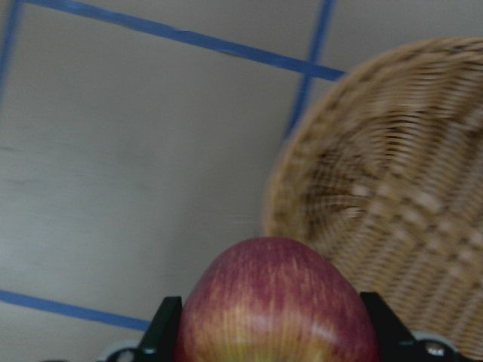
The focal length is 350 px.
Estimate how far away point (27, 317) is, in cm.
28.9
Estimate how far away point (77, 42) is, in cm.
27.3
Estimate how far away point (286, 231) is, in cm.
27.5
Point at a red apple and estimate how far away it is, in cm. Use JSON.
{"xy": [270, 302], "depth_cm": 12.6}
